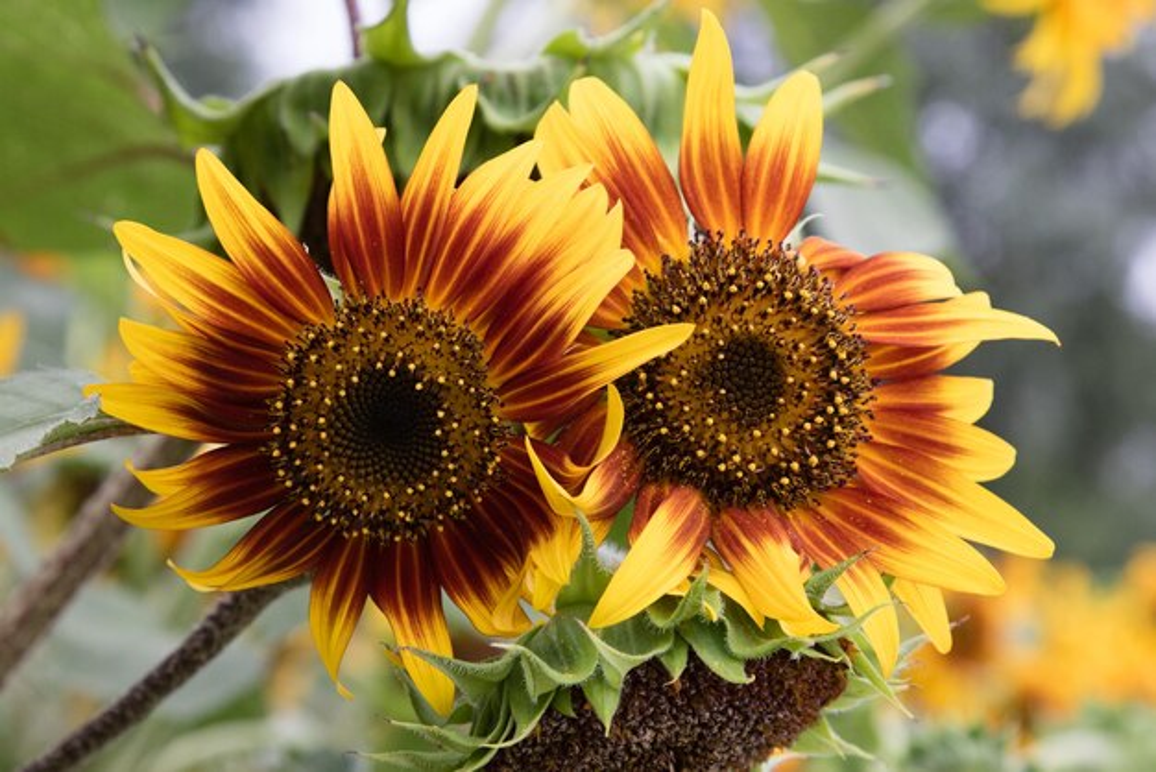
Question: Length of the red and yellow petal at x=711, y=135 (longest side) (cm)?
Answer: 4.7

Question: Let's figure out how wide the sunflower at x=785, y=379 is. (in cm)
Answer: 14.1

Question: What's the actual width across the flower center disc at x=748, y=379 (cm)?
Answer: 5.9

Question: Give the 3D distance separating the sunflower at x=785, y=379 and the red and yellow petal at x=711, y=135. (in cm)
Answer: 5.5

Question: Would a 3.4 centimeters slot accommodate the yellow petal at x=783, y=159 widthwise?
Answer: yes

